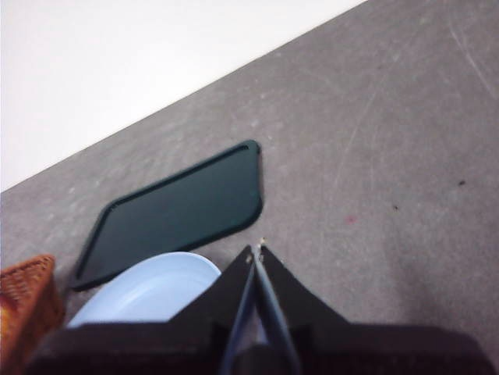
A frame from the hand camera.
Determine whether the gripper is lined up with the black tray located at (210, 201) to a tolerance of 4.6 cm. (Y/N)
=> N
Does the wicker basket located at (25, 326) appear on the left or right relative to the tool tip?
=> Left
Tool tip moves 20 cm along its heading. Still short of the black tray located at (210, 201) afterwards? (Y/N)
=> Y
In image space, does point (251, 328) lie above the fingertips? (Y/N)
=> N
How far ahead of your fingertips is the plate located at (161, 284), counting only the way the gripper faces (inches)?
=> ~7.1 in
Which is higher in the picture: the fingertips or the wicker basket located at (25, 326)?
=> The fingertips
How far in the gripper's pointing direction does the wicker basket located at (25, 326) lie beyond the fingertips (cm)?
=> ~15.6 cm
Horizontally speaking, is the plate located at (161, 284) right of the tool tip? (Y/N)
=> N
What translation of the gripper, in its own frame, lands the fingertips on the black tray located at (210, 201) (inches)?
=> 2.1 in to the left, then 3.8 in down, then 11.0 in forward
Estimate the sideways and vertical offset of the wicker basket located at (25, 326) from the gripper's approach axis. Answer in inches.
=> 8.5 in to the left, then 6.7 in down
